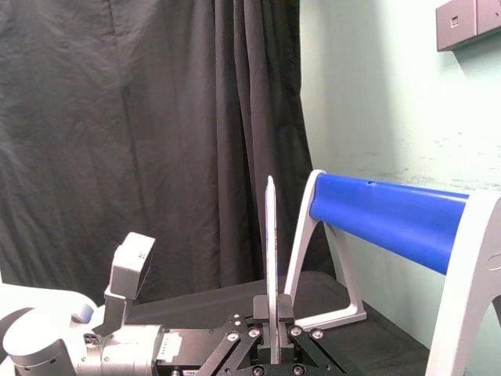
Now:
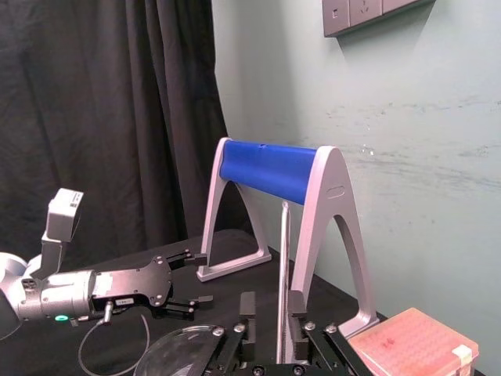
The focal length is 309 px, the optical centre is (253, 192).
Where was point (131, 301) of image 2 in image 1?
[200, 373]
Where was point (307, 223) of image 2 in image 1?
[452, 304]
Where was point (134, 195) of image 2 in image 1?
[211, 223]
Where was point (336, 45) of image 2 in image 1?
[452, 60]
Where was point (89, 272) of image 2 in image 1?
[157, 327]
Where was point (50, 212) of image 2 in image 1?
[116, 264]
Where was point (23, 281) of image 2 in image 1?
[85, 336]
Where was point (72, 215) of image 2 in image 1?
[138, 269]
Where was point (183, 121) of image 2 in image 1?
[266, 149]
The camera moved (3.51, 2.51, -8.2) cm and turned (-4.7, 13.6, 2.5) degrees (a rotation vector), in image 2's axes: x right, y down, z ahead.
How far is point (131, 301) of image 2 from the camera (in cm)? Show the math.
Match in image 1: (200, 373)
Lens distortion: small
With the camera's turn undone = (200, 373) rotated by (4.7, -13.6, -2.5) degrees = (132, 355)
Disparity in y = 355 − 301 = 54 px
Pixels from centre = 355 − 192 = 163 px
Depth = (focal length × move down − pixels from centre × move ahead) / disparity = (309 × 2.51 − 163 × (-8.2)) / 54 = (775.59 − (-1336.6)) / 54 = 2112.19 / 54 = 39.1 cm
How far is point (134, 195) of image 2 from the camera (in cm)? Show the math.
Match in image 1: (211, 223)
Lens distortion: small
With the camera's turn undone = (211, 223) rotated by (4.7, -13.6, -2.5) degrees = (134, 202)
Disparity in y = 202 − 195 = 7 px, too small to triangulate
Depth ≈ 111.4 cm
